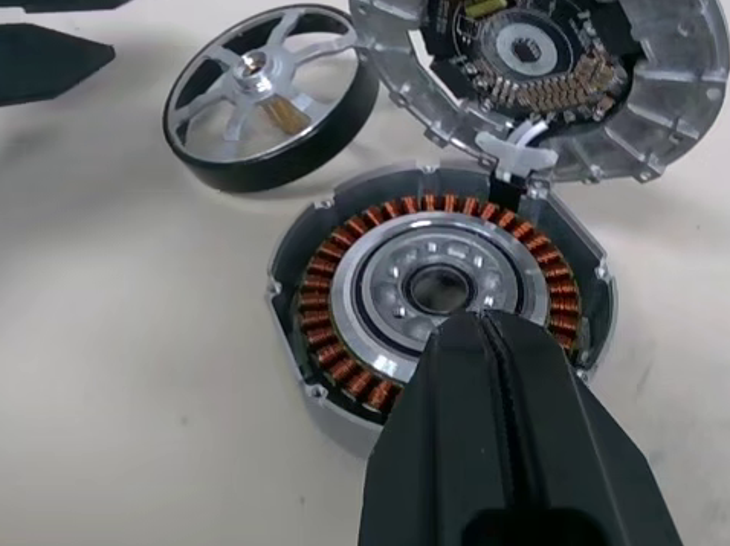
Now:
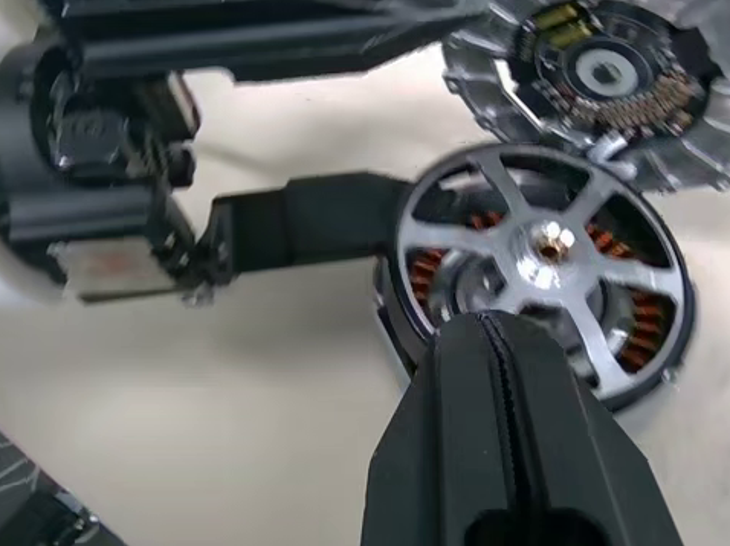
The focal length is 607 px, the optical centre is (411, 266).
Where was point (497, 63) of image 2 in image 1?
[410, 33]
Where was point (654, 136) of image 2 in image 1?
[575, 121]
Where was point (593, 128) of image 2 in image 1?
[514, 111]
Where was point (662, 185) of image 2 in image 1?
[584, 175]
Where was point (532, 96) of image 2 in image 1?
[449, 73]
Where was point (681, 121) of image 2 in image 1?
[604, 106]
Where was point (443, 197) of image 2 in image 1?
moved
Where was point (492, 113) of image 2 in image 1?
[407, 90]
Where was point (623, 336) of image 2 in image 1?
hidden
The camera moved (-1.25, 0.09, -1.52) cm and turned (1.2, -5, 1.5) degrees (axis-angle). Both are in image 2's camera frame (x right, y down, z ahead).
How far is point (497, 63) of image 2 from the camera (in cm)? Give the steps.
In image 1: (410, 33)
Lens distortion: small
With the camera's turn undone = (410, 33) rotated by (-1.2, 5, -1.5) degrees = (457, 46)
Parallax in x = 457 - 497 = -40 px
Pixels from centre = 457 - 411 = 46 px
Depth = (focal length × move right - pixels from centre × move ahead) / parallax = (607 × (-1.25) - 46 × (-1.52)) / (-40) = (-758.75 - (-69.92)) / (-40) = -688.83 / (-40) = 17.2 cm
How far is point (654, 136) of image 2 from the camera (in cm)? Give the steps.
In image 1: (575, 121)
Lens distortion: small
With the camera's turn undone = (575, 121) rotated by (-1.2, 5, -1.5) degrees = (629, 126)
Parallax in x = 629 - 654 = -25 px
Pixels from centre = 629 - 411 = 218 px
Depth = (focal length × move right - pixels from centre × move ahead) / parallax = (607 × (-1.25) - 218 × (-1.52)) / (-25) = (-758.75 - (-331.36)) / (-25) = -427.39 / (-25) = 17.1 cm
